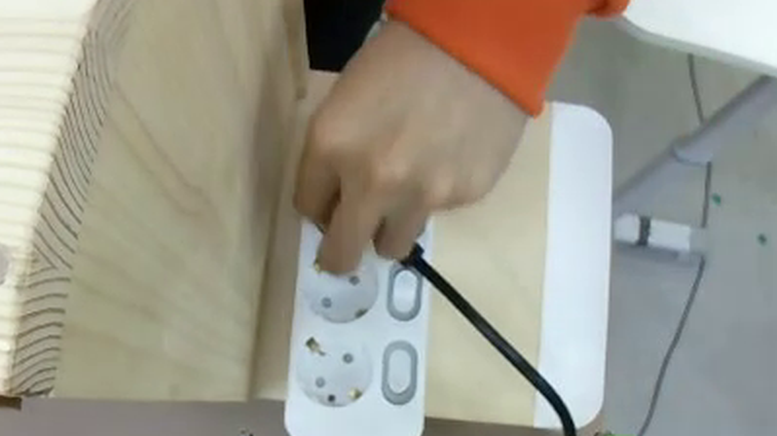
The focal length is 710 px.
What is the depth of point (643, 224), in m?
1.399
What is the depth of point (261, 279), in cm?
39.1
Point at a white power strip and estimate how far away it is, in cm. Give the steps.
Pixel: (363, 322)
Edge pixels: (293, 333), (425, 344)
Apparent size = sqrt((425 - 293)**2 + (344 - 333)**2) = 132 px
Actual size ~ 6.6 cm
Distance from the camera = focal length * actual size / apparent size = 710 * 6.6 / 132 = 35.5 cm
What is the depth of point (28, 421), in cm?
40.3
